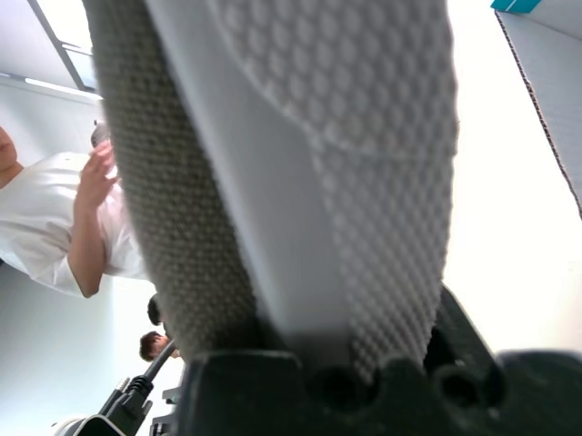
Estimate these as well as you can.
1. Is the point at <323, 394> nearer to the camera than the point at <507, 203>, or the other way round?
point at <323, 394>
2. Estimate depth: the point at <135, 209>. Answer in inches.
2.7
3. Say the depth of the white knobbed sole @ <365, 136>. Answer in inches.
2.2
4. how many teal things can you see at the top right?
there's just one.
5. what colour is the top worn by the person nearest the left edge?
it's white.
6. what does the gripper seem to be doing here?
it seems to be holding up or handling what looks like a shoe with a bumpy sole.
